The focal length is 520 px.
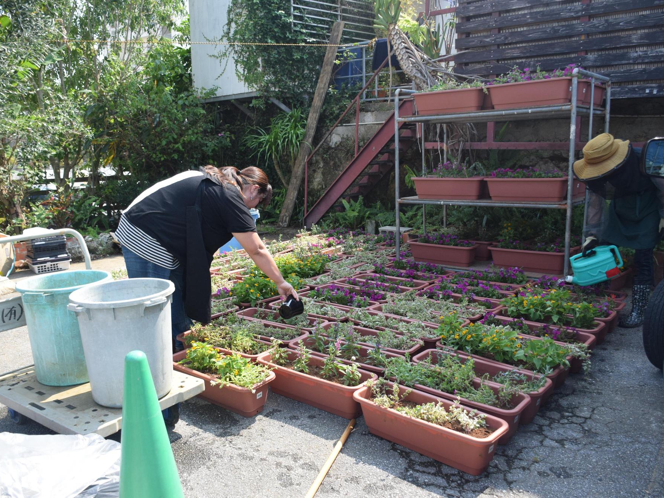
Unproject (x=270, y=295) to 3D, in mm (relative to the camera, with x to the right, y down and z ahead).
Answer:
(-632, 480, 5373)

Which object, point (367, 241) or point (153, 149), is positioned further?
point (153, 149)

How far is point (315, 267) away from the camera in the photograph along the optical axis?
649cm

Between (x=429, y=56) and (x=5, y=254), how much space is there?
8.03m

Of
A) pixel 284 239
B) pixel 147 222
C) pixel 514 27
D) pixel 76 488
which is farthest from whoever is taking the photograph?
pixel 284 239

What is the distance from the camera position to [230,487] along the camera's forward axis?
2730 mm

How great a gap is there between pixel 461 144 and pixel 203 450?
5920 millimetres

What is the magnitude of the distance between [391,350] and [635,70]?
17.1 feet

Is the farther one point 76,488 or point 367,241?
point 367,241

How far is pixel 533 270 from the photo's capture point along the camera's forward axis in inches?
244

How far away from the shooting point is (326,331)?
4.20 metres

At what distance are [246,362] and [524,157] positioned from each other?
21.0 ft

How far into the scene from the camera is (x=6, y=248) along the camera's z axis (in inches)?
295

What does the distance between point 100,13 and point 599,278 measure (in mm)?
10516

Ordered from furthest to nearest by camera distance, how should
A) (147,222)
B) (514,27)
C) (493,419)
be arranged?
1. (514,27)
2. (147,222)
3. (493,419)

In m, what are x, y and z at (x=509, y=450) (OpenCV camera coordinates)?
(1.02, 1.16, 3.02)

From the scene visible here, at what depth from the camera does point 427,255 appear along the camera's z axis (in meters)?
6.95

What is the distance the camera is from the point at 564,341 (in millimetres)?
4053

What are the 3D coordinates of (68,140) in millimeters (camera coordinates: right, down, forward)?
(-4694, -1942, 9260)

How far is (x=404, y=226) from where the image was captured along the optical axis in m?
9.12

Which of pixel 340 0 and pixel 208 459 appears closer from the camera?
pixel 208 459

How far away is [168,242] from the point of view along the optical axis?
348cm

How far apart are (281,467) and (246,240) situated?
54.6 inches
